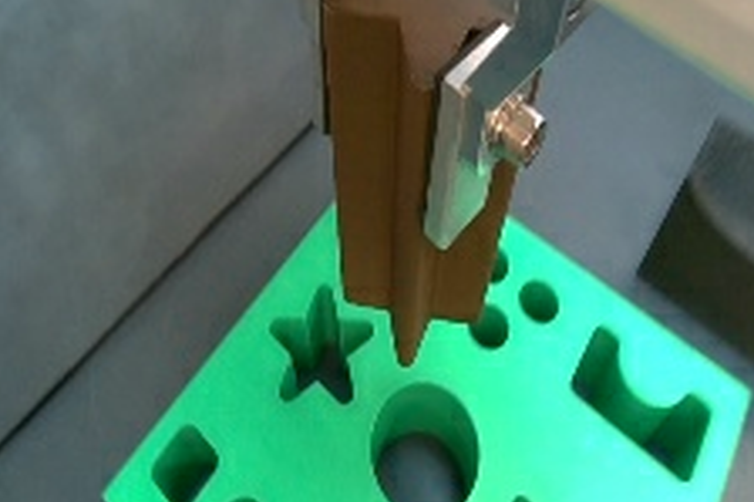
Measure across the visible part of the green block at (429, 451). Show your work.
Physical size ≈ 28.8 cm
Edges: (139, 451), (732, 451)
Apparent size = 732 - 139 = 593 px
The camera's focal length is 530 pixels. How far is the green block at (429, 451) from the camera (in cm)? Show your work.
Distance = focal length · physical size / apparent size = 530 · 28.8 / 593 = 25.7 cm
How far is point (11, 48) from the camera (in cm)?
30.7
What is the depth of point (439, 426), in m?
0.30
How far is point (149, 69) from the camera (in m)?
0.35
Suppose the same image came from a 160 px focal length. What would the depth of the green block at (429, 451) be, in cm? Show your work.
Distance = focal length · physical size / apparent size = 160 · 28.8 / 593 = 7.8 cm
